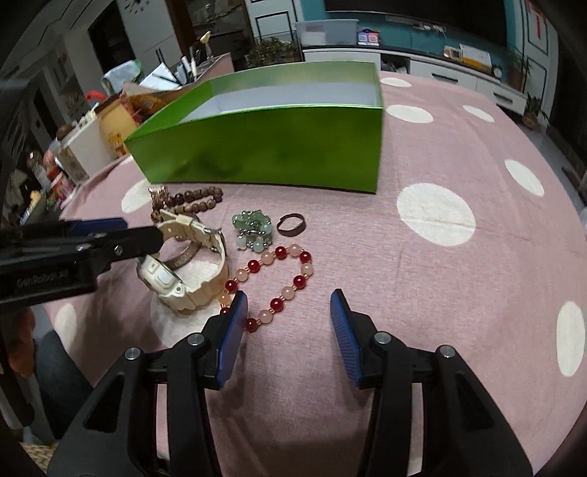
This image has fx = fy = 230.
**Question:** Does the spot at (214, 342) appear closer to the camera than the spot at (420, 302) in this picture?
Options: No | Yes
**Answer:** Yes

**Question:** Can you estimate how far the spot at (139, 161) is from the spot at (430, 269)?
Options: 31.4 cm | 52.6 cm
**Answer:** 31.4 cm

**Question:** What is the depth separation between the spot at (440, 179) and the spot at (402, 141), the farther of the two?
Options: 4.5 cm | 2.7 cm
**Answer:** 4.5 cm

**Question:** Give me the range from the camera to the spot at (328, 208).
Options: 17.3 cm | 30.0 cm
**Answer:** 17.3 cm

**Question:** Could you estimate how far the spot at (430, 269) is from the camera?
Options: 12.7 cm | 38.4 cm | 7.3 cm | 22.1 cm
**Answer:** 12.7 cm

